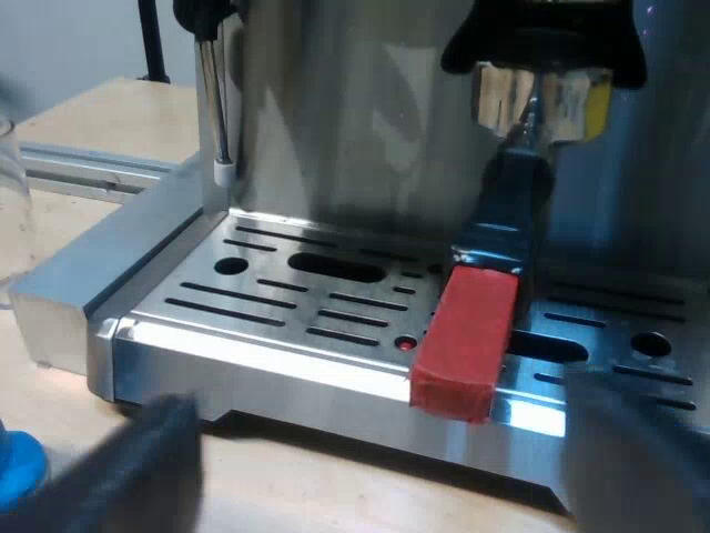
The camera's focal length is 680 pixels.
Query: Quick one: pixel <40, 402> or pixel <133, 218>, which is farther out from the camera?
Result: pixel <133, 218>
Query: I'm trying to figure out how much farther back pixel <43, 182> is than pixel <292, 289>. Any idea (mm)?
Result: 208
Query: Find out if pixel <203, 350> is farther than 400mm from the camera
Result: No
Query: Find the distance between pixel <230, 182> and the camera. Measure in mm.
Result: 410
Query: Depth estimate for pixel <48, 253>, please. Measure in mm.
Result: 493
Query: Between pixel <203, 350> and pixel <48, 253>, what's the distance (mm)?
Result: 234
